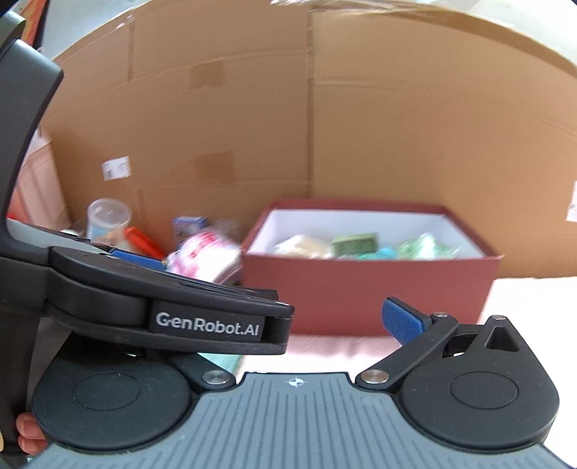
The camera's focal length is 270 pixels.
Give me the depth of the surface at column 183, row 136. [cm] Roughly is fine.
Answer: Around 38 centimetres.
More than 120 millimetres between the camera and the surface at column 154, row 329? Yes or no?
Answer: no
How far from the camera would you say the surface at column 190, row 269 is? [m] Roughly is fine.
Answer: I'd say 0.31 metres.
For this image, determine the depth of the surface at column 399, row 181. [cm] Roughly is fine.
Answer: The depth is 36 centimetres.
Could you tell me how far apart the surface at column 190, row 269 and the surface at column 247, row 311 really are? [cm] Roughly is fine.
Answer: It's about 26 centimetres.
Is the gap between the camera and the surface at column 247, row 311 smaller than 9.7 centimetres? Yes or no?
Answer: yes
